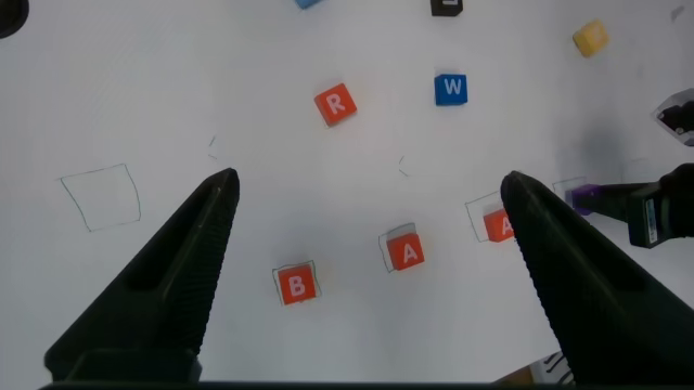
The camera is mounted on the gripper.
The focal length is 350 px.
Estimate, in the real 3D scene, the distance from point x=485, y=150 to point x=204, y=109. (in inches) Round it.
It's about 12 in.

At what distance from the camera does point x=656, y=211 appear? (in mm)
309 mm.

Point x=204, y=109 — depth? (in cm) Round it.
Around 31 cm.

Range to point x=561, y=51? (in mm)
418 mm.

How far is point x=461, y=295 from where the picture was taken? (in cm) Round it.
Roughly 38 cm from the viewpoint.

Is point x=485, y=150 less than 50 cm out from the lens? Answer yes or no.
yes

